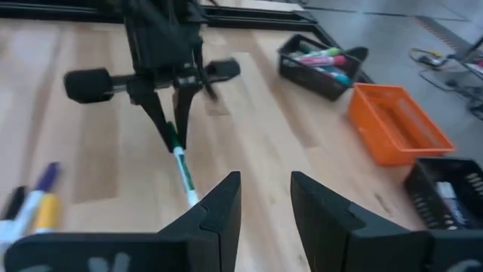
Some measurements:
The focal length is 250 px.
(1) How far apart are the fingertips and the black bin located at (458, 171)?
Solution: Roughly 42.0cm
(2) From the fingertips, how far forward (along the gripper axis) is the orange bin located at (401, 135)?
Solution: Roughly 32.7cm
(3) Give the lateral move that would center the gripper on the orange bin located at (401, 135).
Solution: 28.4cm to the right
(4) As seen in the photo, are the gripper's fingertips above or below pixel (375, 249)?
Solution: Above
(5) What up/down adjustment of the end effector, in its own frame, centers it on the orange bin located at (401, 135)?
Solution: 9.9cm down
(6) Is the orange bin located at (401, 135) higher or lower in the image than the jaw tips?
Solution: Higher
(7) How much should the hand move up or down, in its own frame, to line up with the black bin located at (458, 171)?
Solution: 12.5cm down
